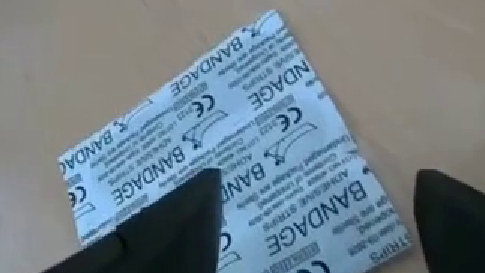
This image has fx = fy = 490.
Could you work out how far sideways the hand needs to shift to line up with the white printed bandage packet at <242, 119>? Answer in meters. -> left 0.021
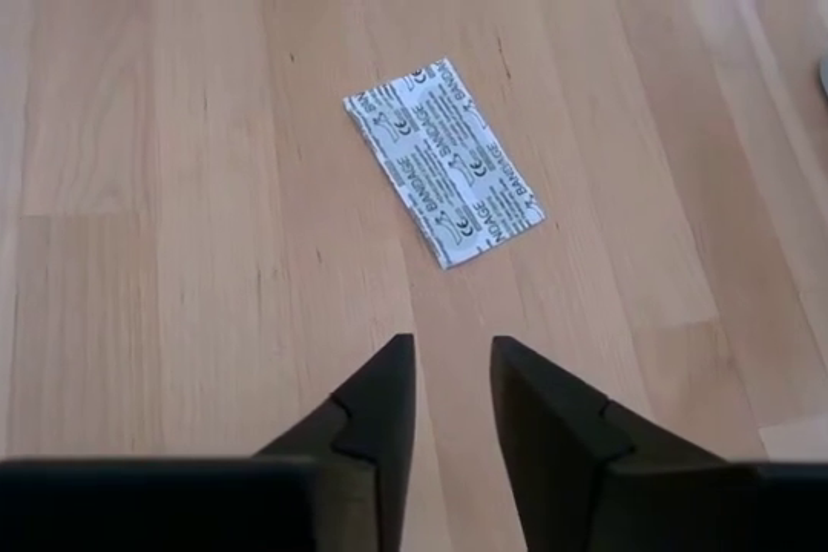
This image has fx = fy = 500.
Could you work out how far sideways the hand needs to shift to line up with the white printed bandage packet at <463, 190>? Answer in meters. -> right 0.012
